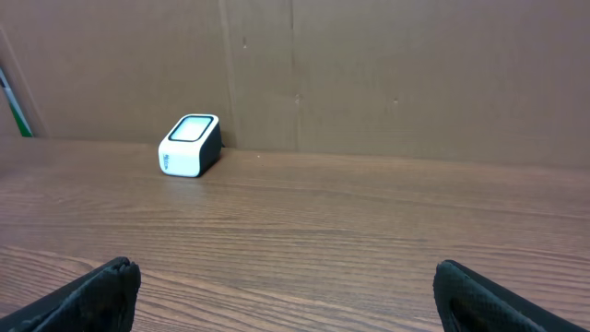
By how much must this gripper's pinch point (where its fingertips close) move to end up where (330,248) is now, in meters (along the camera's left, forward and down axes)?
(-0.048, 0.279, 0.070)

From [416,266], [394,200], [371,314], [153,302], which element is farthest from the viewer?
[394,200]

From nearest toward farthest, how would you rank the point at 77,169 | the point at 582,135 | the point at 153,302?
the point at 153,302
the point at 582,135
the point at 77,169

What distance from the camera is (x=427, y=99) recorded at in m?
0.548

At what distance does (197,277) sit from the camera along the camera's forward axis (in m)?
0.341

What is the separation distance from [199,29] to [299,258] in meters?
0.501

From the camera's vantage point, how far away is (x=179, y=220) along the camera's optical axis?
44.3 centimetres

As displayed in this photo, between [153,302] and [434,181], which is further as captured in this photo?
[434,181]

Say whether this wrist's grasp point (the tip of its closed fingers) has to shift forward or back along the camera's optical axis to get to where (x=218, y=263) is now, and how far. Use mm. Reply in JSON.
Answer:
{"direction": "forward", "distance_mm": 265}

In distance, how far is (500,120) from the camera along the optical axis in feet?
1.741

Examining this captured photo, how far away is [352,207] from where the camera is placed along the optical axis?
0.452 m

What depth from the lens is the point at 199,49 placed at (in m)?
0.625

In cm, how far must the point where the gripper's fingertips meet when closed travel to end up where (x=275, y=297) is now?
24.0

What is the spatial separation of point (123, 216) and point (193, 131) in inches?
8.02

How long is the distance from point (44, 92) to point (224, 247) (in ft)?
2.535

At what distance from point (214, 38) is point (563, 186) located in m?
0.678

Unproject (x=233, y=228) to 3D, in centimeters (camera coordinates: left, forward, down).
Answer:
(8.2, 42.1, 8.9)

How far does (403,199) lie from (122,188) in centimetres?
49.0

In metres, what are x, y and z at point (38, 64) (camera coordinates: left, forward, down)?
(0.654, 0.762, -0.259)

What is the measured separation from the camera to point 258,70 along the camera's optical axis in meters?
0.609

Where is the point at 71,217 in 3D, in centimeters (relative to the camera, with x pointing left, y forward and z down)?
(34.7, 46.5, 8.2)

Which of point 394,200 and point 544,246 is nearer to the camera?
point 544,246

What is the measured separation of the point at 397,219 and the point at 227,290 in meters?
0.249

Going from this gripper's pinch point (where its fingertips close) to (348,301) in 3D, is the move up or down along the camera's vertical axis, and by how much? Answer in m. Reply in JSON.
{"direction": "down", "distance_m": 0.104}

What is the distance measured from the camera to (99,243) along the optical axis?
0.405m

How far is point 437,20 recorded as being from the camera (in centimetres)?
49.2
